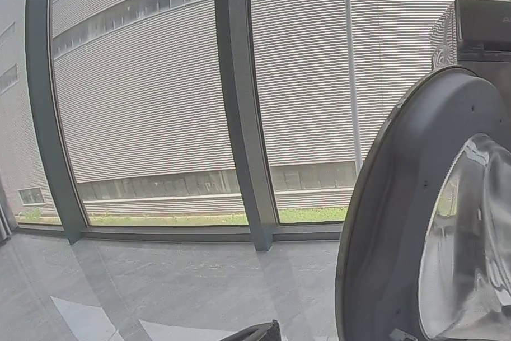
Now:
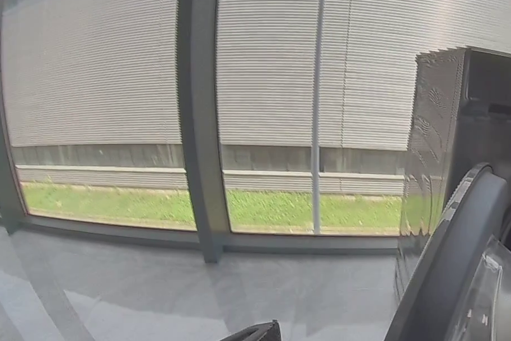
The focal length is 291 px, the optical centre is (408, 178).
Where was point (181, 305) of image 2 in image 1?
[232, 285]
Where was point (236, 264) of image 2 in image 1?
[285, 250]
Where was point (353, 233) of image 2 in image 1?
hidden
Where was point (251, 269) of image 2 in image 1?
[298, 252]
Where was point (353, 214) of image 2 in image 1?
hidden
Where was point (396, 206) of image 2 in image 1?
hidden
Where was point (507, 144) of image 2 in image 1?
[507, 78]
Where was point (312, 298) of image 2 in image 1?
hidden
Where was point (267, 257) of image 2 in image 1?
[313, 242]
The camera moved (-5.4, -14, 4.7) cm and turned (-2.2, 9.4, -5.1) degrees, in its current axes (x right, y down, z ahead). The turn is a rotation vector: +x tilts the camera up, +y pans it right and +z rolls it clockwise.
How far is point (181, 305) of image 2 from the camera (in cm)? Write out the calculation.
In image 1: (232, 285)
Lens distortion: too large to triangulate
Depth: about 80.2 cm
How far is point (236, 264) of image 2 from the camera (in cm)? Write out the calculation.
In image 1: (285, 250)
Lens distortion: too large to triangulate
Depth: about 106.3 cm
